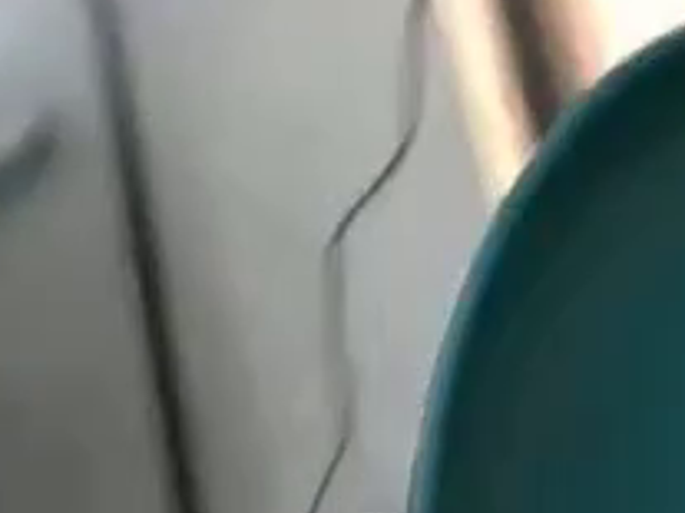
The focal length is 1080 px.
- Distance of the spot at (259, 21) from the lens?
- 172.9 cm, roughly.
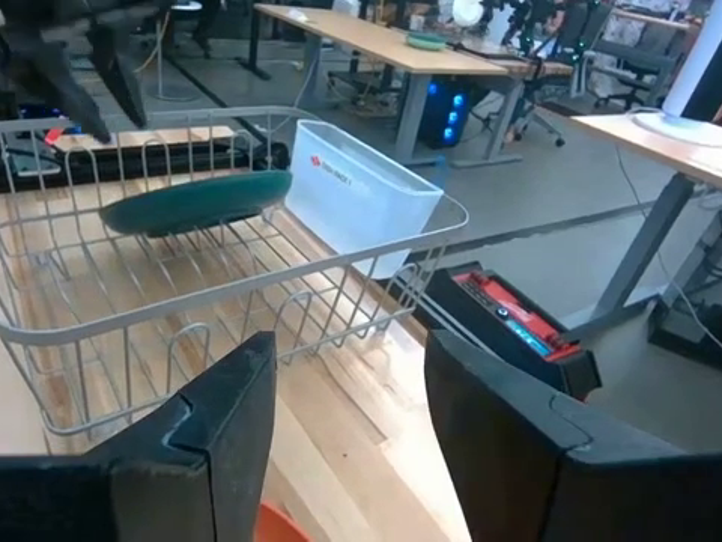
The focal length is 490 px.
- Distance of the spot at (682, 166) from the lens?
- 146.7 cm, roughly.
